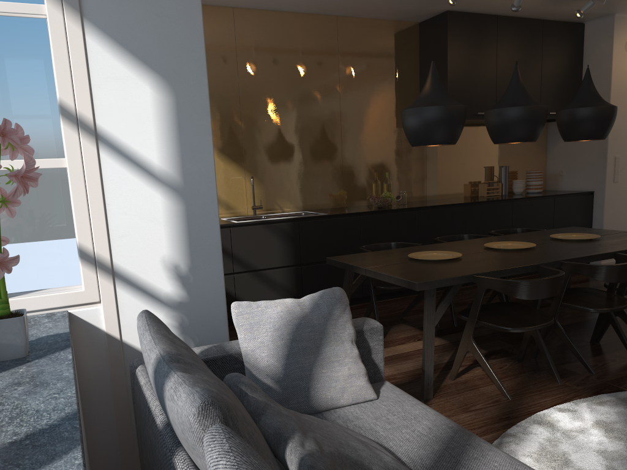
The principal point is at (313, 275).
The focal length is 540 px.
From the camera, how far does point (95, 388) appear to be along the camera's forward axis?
86.4 inches

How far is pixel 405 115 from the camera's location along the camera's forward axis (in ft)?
11.1

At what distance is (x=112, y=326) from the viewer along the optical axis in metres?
2.17

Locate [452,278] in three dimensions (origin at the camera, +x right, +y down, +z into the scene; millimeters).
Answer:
(766, 14, 2991)

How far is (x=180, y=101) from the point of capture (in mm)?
2162

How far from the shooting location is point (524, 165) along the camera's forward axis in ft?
22.1

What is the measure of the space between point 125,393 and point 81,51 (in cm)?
133

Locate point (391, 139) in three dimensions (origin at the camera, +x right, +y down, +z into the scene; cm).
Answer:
(85, -148, 588)

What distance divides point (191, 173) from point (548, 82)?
5280mm

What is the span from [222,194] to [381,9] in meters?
2.37

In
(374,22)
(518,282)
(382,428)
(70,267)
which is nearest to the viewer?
(382,428)

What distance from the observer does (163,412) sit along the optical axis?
1482 millimetres

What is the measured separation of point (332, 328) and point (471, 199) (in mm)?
4443

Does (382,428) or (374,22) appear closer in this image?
(382,428)

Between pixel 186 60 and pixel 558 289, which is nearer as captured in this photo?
pixel 186 60

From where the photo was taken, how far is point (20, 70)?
18.3 meters

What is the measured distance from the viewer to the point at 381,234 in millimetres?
5179

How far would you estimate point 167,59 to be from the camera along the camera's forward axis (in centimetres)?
212

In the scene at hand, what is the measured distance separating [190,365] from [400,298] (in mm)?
4167

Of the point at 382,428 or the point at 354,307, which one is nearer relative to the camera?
the point at 382,428

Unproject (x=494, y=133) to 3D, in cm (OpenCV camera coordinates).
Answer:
(124, -97, 371)

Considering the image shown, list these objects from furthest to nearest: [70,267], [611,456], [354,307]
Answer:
[70,267] > [354,307] > [611,456]

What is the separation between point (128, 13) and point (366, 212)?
10.8 ft
